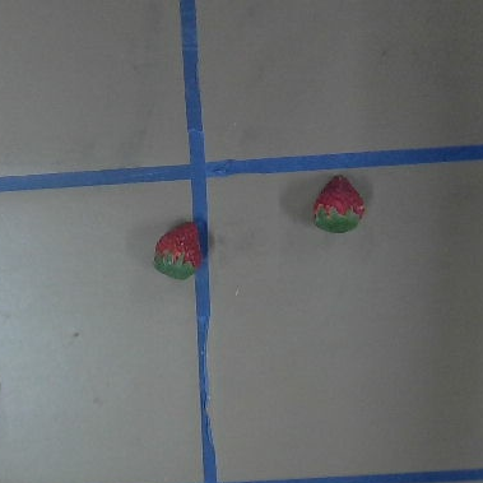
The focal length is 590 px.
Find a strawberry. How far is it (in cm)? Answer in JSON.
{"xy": [338, 207], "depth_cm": 37.3}
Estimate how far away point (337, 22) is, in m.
0.374
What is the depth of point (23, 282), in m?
0.418
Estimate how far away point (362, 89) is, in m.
0.384
